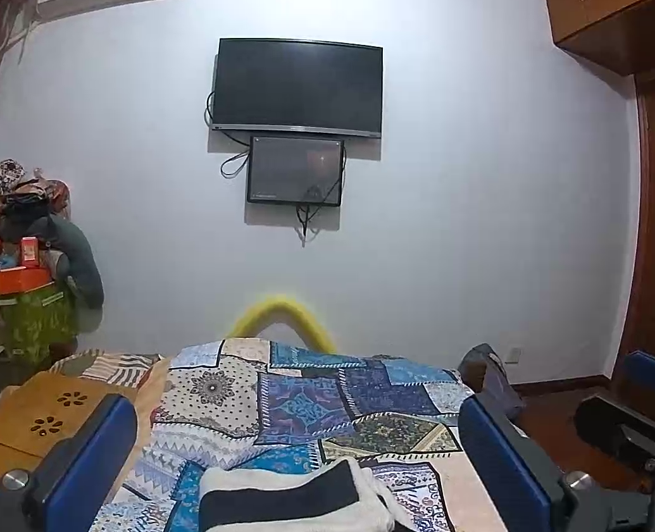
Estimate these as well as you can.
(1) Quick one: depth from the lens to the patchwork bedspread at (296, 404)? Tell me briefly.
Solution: About 0.81 meters from the camera.
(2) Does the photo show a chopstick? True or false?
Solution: False
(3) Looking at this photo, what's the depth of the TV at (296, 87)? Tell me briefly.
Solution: 1.55 meters from the camera.
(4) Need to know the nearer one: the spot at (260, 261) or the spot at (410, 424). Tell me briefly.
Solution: Closer: the spot at (410, 424)
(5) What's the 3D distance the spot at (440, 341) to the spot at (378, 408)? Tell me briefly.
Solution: It comes to 1.14 meters.
